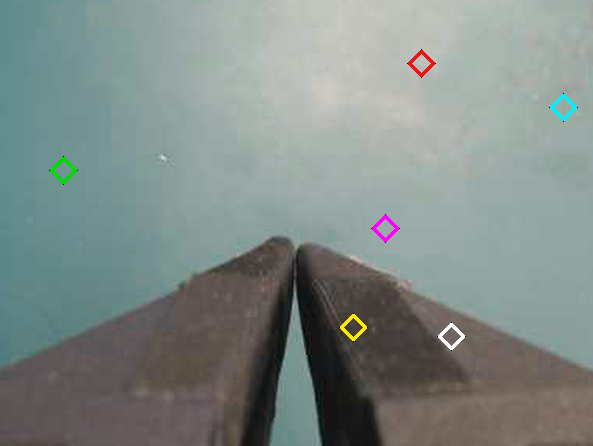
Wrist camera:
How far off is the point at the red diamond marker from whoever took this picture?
Looking through the camera, the point at the red diamond marker is about 10.6 inches away.
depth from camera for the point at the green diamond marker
The camera is separated from the point at the green diamond marker by 9.6 inches.
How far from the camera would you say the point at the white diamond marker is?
The distance between the lens and the point at the white diamond marker is 4.3 inches.
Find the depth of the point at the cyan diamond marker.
Relative to the camera, the point at the cyan diamond marker sits at a depth of 10.3 inches.
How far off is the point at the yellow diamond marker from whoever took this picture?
From the viewpoint of this photo, the point at the yellow diamond marker is 4.5 inches away.
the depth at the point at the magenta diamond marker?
From the viewpoint of this photo, the point at the magenta diamond marker is 9.4 inches away.
